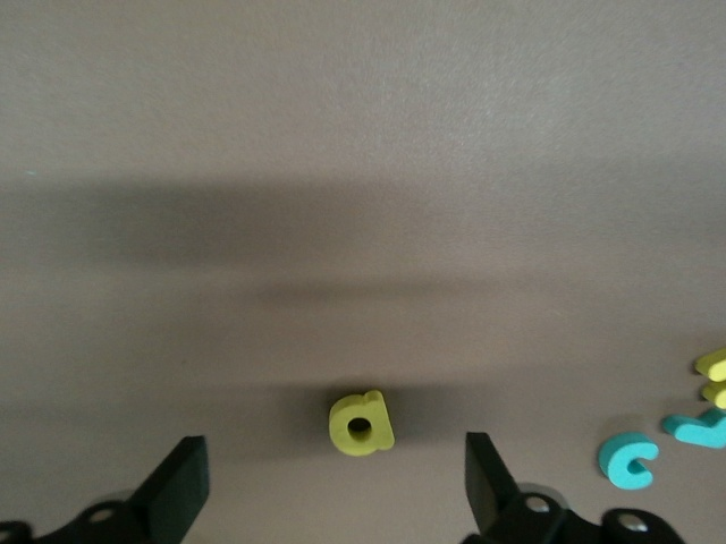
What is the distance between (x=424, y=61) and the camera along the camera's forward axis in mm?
148

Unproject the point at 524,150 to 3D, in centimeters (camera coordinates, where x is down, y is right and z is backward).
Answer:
(-4.6, 5.7, -15.8)

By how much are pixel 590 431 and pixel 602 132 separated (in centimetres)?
12.6

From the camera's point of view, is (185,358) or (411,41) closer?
(411,41)

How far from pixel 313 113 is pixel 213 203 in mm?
48

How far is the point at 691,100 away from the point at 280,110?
0.479 ft

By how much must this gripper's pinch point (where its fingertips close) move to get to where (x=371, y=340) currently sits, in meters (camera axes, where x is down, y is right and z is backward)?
(-0.037, 0.012, -0.011)

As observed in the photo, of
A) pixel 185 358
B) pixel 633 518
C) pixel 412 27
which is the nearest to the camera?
pixel 633 518

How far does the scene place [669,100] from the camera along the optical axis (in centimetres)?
15.6

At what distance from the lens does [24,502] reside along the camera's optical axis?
0.19 metres

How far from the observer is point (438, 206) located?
16.2 cm

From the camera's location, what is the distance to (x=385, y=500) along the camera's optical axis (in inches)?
7.77

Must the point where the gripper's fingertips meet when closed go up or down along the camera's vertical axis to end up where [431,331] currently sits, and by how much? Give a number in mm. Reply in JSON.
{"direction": "up", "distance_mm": 40}

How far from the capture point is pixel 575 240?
168mm

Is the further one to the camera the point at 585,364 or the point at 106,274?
the point at 585,364

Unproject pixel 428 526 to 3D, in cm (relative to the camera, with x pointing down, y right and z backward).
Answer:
(11.6, 2.9, -20.3)

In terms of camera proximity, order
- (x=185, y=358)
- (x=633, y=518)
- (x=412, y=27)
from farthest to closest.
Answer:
(x=185, y=358), (x=412, y=27), (x=633, y=518)

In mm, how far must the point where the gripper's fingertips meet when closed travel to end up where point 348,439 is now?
16

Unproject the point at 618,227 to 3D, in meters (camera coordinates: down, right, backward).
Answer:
(-0.019, 0.097, -0.168)

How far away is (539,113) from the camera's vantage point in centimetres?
15.5

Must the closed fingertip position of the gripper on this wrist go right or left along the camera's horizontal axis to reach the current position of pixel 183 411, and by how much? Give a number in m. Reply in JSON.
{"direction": "left", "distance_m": 0.065}

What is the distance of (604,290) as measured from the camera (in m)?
0.17

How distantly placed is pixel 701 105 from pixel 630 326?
86 millimetres

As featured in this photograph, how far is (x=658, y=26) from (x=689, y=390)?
14.7 cm

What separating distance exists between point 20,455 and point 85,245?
9.8 cm

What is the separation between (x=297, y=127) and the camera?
0.15 m

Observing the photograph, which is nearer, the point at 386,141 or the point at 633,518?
the point at 633,518
